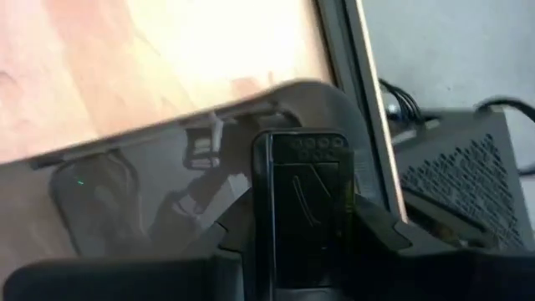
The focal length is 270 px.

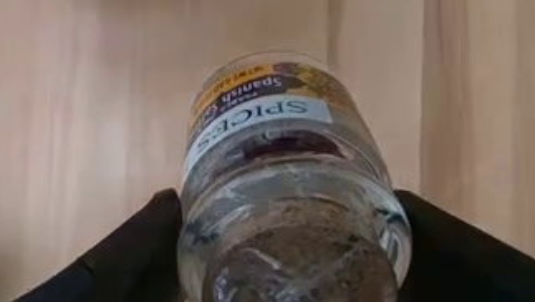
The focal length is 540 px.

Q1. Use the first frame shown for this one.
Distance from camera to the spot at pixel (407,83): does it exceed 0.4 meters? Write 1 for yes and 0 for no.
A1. 1

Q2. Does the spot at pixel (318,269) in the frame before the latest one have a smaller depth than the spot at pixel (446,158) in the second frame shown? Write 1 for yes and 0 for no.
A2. 1

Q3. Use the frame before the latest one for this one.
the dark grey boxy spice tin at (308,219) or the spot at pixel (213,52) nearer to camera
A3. dark grey boxy spice tin at (308,219)

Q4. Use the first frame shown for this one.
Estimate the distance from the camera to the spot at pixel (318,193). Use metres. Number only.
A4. 0.081

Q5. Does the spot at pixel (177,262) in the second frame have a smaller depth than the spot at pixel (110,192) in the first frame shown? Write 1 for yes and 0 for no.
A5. 1

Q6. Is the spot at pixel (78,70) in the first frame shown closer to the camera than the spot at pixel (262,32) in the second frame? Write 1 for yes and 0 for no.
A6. 1

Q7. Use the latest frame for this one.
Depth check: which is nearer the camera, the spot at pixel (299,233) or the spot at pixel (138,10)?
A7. spot at pixel (299,233)

